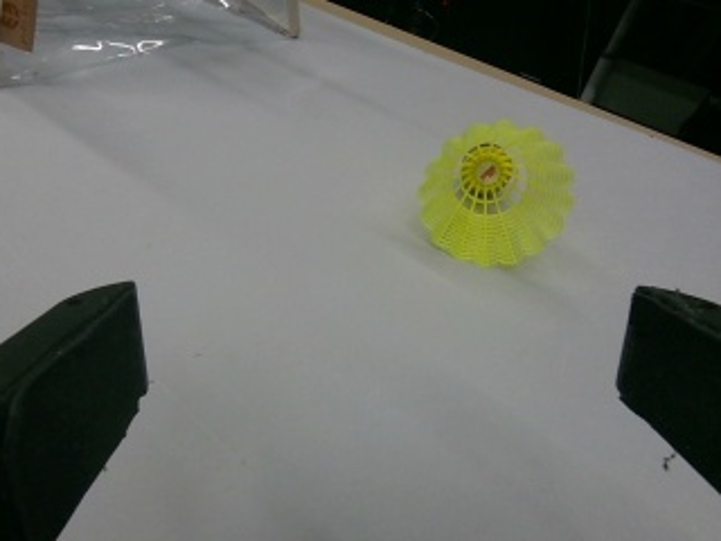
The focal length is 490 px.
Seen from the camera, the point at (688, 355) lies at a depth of 8.0cm.
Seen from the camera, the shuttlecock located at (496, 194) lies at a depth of 24.6cm.
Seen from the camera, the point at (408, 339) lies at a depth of 19.2cm.
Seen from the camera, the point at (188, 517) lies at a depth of 13.0cm.
